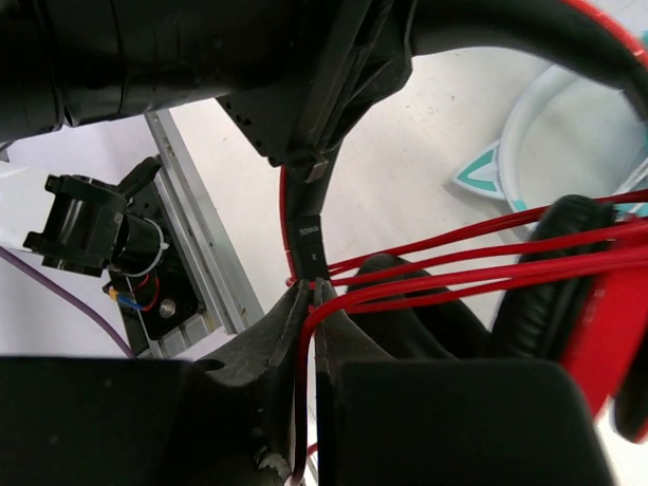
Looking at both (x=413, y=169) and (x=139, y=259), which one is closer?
(x=413, y=169)

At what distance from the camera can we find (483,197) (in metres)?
0.360

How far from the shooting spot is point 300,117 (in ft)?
0.400

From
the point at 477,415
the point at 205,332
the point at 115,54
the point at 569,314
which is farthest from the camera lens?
the point at 205,332

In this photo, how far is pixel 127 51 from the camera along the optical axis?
0.269 ft

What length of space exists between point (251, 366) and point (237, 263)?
377 millimetres

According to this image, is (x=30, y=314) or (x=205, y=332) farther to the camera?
(x=30, y=314)

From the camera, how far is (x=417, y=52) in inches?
6.87

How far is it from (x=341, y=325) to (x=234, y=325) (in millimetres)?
347

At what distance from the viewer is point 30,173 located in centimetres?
31.3

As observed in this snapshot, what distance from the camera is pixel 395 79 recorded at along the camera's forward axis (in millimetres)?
186

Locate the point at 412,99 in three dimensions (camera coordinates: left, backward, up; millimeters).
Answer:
(-88, -407, 141)

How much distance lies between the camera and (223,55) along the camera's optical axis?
9.7cm

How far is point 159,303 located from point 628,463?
16.90 inches

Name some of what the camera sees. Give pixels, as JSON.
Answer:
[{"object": "thin red cable", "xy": [302, 368]}, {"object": "red ear cup", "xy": [614, 334]}]

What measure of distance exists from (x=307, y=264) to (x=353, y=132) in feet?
0.839

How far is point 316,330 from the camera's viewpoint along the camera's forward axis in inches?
3.91

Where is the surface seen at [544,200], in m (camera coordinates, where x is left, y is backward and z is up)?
(-0.185, -0.342, 0.036)
